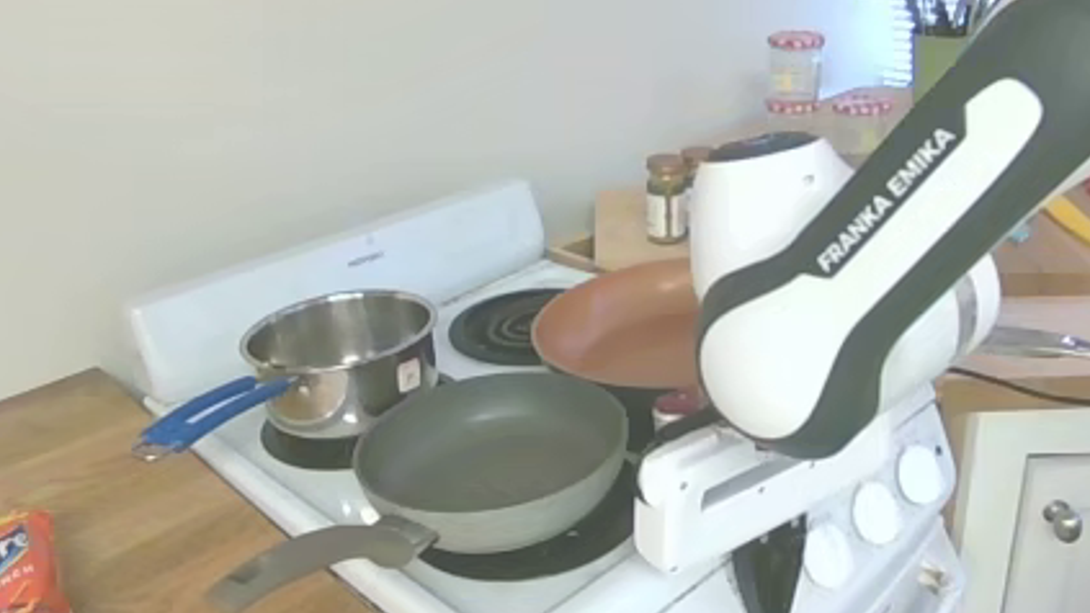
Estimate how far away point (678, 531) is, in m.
0.608
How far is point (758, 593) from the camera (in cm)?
67.8
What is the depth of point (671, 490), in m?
0.597
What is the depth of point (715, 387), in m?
0.493
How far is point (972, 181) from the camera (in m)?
0.391
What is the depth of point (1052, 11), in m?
0.364
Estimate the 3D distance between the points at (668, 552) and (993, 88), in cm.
34.3
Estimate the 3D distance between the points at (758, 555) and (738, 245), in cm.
22.3
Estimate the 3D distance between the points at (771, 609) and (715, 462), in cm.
14.5
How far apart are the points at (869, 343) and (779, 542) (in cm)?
28.1
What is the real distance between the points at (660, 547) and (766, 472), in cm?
8.7
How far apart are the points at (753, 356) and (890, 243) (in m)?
0.084
